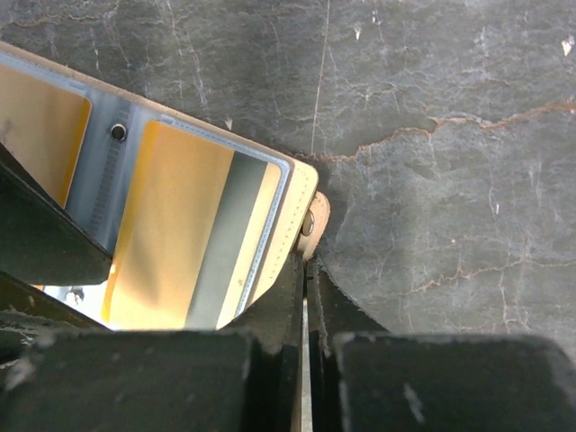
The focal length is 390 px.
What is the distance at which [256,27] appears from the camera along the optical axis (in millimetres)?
142

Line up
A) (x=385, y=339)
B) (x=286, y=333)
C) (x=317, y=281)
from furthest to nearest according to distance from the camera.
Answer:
(x=317, y=281), (x=286, y=333), (x=385, y=339)

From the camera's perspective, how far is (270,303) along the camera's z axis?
0.312 ft

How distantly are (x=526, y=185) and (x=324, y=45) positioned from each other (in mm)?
90

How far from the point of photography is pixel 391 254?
14.9 centimetres

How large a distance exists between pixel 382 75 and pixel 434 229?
0.060 meters

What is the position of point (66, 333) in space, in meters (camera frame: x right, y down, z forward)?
(-0.020, 0.010, 0.035)

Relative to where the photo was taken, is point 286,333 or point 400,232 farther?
point 400,232

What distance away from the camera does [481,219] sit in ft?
0.467

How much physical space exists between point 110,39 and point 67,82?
2.3cm

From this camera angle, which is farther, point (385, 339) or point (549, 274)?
point (549, 274)

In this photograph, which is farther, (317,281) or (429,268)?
(429,268)

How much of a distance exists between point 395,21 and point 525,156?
2.66 inches

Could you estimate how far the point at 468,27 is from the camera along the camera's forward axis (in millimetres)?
132

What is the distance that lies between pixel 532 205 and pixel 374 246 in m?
0.060

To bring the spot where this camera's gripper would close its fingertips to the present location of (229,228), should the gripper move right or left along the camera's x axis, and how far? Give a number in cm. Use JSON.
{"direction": "left", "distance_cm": 2.9}

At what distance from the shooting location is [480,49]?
133 millimetres

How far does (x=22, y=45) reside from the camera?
0.510ft

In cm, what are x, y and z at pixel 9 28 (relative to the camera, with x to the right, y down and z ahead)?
(-10.7, -7.2, 15.5)

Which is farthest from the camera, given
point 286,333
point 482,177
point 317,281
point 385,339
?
point 482,177

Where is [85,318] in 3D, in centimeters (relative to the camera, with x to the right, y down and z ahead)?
(-5.8, 3.0, 11.6)

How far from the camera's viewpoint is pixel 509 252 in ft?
0.469

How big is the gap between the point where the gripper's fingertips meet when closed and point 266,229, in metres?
0.019

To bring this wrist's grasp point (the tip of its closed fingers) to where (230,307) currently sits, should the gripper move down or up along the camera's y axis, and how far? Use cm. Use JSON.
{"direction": "down", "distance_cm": 1.9}

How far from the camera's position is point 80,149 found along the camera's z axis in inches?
6.00

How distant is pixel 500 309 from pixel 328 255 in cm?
7.1

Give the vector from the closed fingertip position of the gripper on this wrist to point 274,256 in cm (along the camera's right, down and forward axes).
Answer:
(-1.2, -0.2, 0.1)
